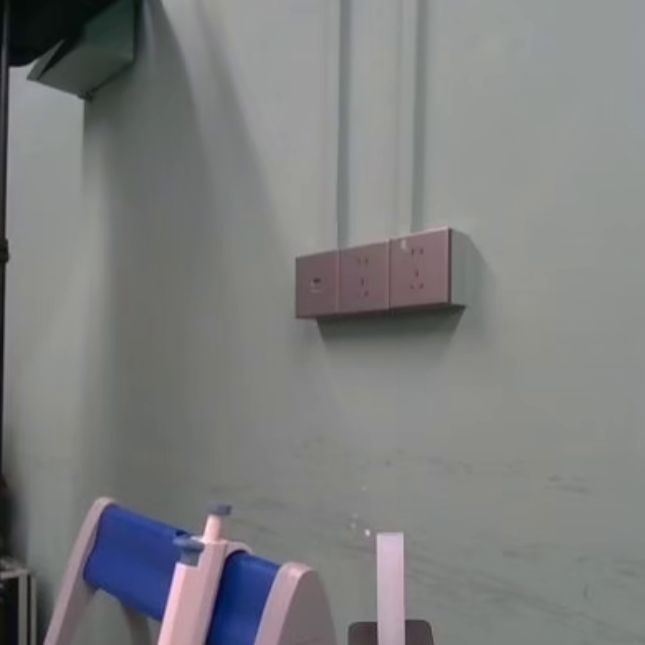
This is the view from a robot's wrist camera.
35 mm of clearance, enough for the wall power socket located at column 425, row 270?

no

